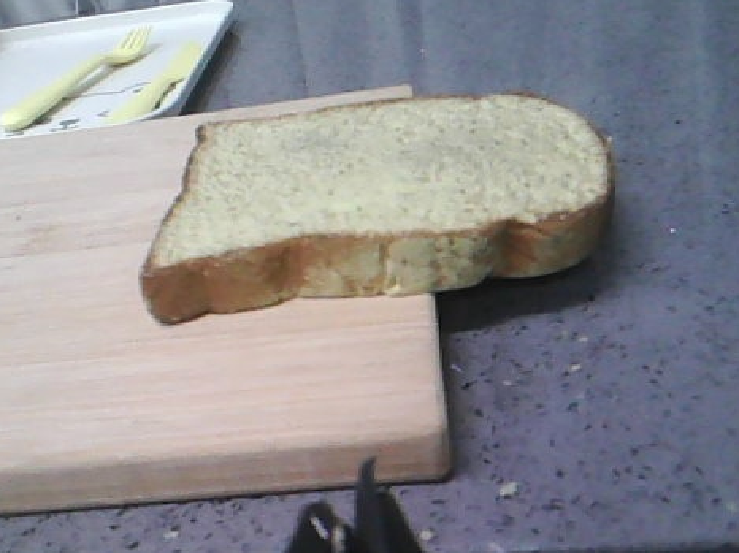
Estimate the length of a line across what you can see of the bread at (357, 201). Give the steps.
True span ≈ 13.9 cm
Edges: (161, 225), (612, 172)
Span in the image = √((612 - 161)² + (225 - 172)²) = 454 px
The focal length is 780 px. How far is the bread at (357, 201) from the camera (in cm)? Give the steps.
Distance from the camera = focal length · true span / span in the image = 780 · 13.9 / 454 = 23.9 cm
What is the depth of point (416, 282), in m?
0.223
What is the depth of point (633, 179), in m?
0.294
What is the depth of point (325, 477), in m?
0.185
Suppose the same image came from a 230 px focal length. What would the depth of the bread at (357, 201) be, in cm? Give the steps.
Distance from the camera = focal length · true span / span in the image = 230 · 13.9 / 454 = 7.0 cm
